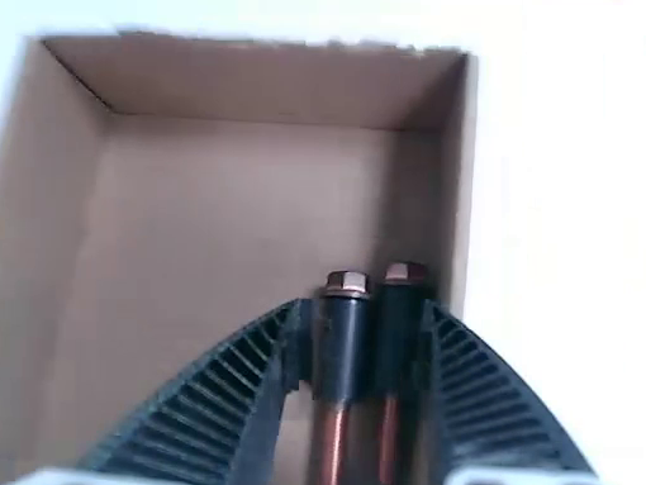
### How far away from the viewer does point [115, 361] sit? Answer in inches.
~8.5 inches.

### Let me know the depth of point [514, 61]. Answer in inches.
~9.1 inches.

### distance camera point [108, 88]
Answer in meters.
~0.229 meters.

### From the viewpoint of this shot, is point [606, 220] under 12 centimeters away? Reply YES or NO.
NO.

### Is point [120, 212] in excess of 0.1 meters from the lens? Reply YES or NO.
YES.

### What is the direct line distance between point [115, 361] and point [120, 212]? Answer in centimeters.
~5.9 centimeters.

